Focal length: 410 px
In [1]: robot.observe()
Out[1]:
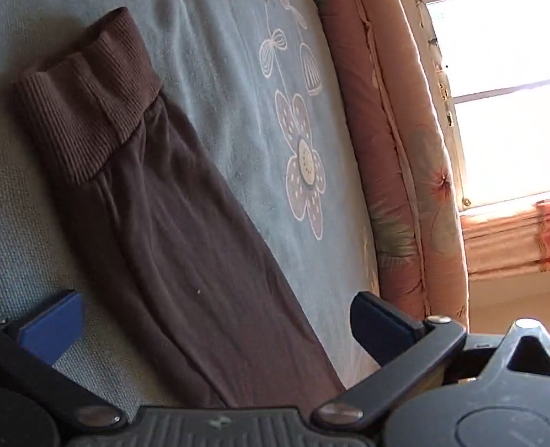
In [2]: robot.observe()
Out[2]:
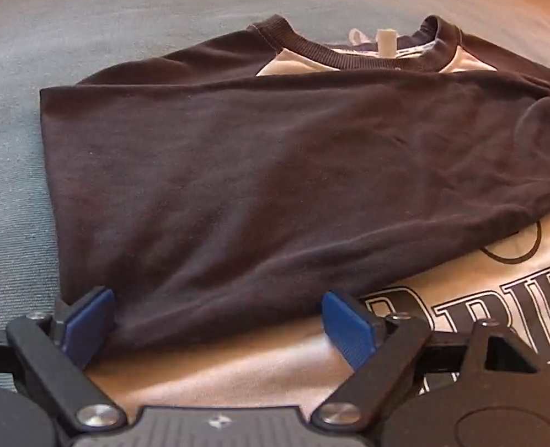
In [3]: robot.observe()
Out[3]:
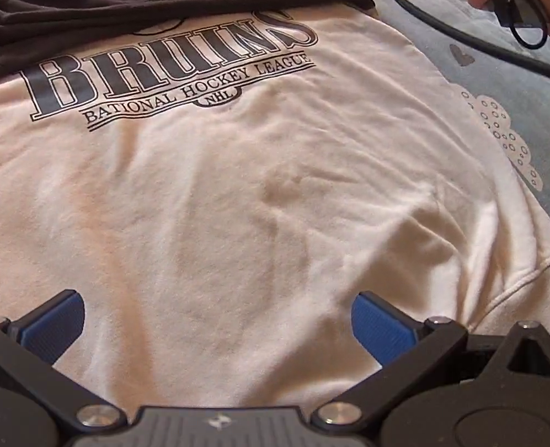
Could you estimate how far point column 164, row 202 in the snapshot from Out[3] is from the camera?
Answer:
8.0 inches, roughly.
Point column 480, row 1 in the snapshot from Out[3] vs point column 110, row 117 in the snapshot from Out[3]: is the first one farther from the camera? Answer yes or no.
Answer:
Yes
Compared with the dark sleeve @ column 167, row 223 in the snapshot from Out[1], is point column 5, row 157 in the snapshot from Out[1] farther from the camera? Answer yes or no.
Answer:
No
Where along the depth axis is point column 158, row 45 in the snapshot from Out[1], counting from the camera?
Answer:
Roughly 8.0 inches.
